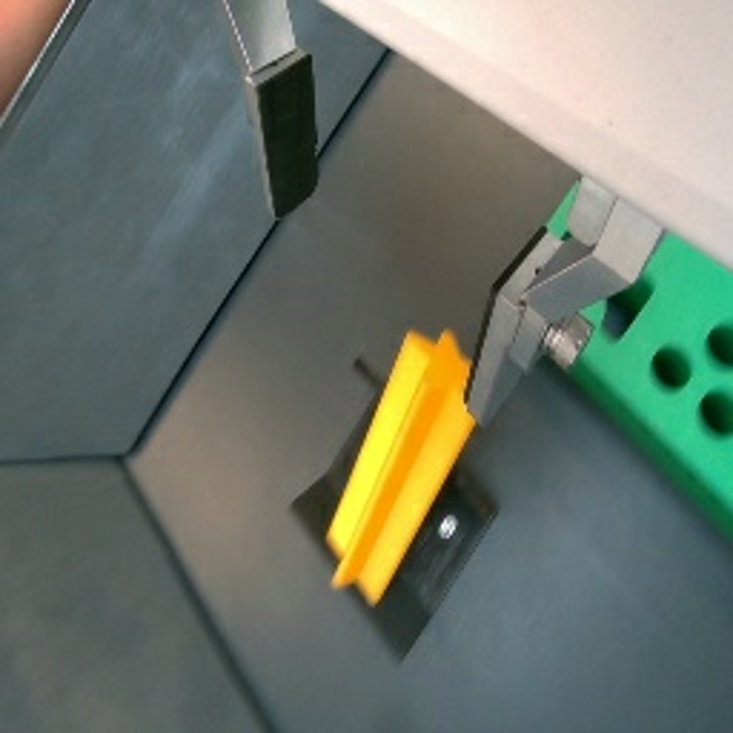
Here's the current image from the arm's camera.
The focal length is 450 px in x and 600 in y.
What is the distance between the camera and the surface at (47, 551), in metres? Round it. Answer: 0.39 m
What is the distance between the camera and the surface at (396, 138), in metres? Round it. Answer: 0.42 m
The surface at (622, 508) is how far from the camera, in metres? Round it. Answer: 0.31 m
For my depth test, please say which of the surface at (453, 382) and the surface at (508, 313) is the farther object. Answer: the surface at (453, 382)
